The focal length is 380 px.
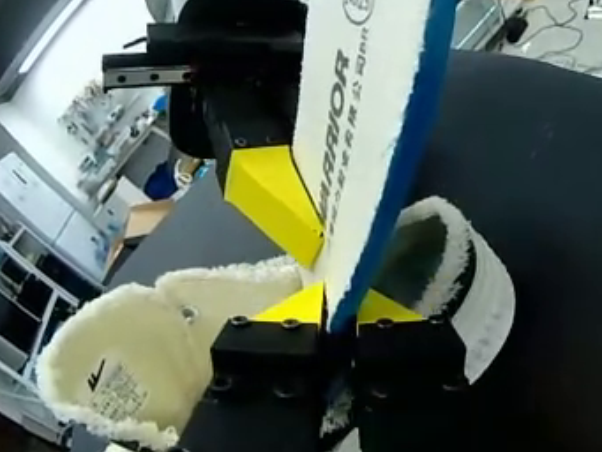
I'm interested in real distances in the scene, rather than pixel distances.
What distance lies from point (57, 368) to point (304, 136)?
0.126 metres

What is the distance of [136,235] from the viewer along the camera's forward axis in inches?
50.89

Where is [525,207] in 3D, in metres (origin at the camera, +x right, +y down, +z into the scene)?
(0.112, -0.005, 0.165)

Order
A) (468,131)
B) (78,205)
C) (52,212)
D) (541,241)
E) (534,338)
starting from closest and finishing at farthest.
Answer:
1. (534,338)
2. (541,241)
3. (468,131)
4. (52,212)
5. (78,205)

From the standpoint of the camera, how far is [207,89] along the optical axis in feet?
0.481

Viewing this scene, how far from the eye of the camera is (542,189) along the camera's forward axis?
6.33 inches

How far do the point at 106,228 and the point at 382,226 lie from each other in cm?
389.2

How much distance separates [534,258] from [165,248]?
0.516 meters

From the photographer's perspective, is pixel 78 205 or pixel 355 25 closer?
pixel 355 25

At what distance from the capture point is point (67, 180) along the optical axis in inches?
157.25

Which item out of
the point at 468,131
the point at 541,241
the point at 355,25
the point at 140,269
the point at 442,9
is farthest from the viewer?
the point at 140,269

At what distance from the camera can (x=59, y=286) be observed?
9.935 ft

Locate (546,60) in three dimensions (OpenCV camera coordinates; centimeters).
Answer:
(101.3, -64.3, 118.4)

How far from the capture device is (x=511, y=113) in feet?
0.671

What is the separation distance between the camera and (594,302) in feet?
0.375

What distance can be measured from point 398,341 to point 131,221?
1.510 metres

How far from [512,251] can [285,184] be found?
0.116 m

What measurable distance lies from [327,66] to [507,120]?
0.172m

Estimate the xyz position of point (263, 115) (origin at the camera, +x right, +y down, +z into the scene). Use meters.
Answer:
(-0.014, -0.041, 0.136)

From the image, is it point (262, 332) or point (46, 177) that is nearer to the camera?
point (262, 332)

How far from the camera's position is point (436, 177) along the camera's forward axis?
227mm

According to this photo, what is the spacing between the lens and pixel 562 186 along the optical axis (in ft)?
0.500
